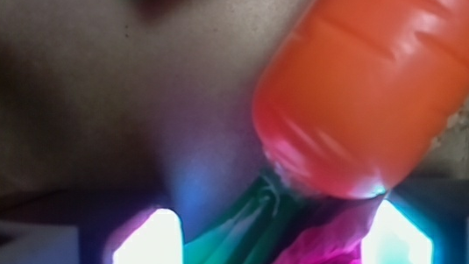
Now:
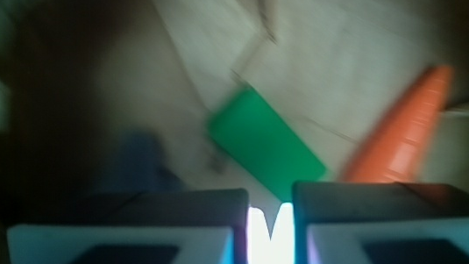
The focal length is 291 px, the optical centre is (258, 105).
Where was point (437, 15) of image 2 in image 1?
out of view
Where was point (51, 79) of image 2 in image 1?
out of view
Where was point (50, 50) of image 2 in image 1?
out of view
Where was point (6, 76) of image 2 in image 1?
out of view
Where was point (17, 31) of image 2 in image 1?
out of view
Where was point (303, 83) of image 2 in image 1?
out of view
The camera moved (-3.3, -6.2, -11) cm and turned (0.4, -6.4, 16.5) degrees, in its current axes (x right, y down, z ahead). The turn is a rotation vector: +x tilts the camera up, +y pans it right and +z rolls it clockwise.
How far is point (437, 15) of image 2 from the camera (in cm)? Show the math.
Match in image 1: out of view, so can't triangulate
Depth by eye ≈ 15.4 cm
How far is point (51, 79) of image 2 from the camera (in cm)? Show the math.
Match in image 1: out of view, so can't triangulate
Depth by eye ≈ 13.4 cm
